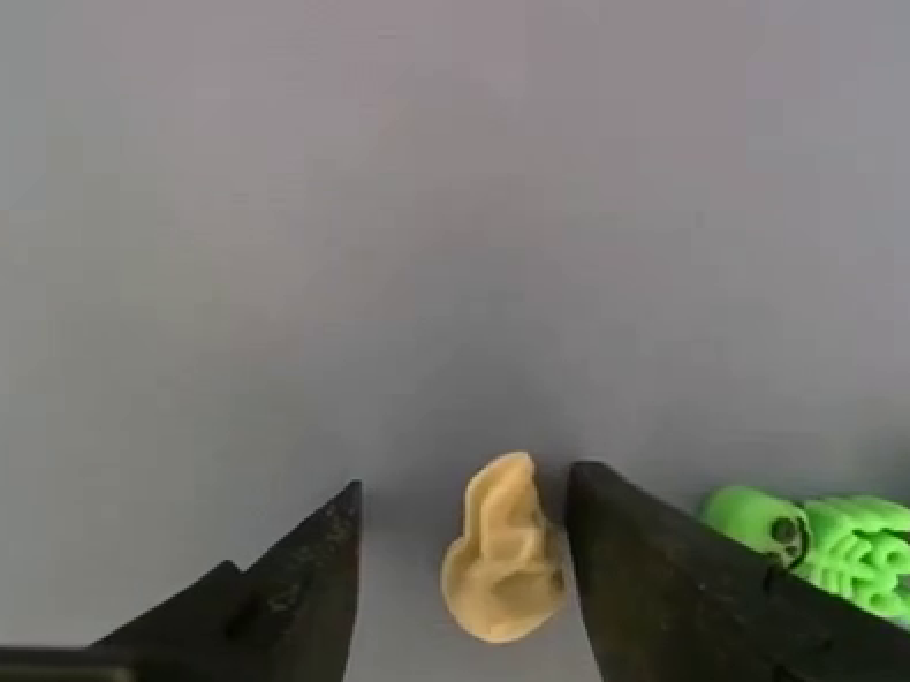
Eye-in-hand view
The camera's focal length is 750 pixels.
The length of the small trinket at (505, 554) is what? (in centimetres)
2 centimetres

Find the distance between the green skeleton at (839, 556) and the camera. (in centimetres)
10 centimetres

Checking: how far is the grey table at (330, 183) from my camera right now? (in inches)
4 inches

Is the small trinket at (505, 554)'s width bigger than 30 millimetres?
no

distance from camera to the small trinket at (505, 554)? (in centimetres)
10 centimetres

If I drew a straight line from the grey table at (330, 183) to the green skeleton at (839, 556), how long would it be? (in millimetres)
83 millimetres

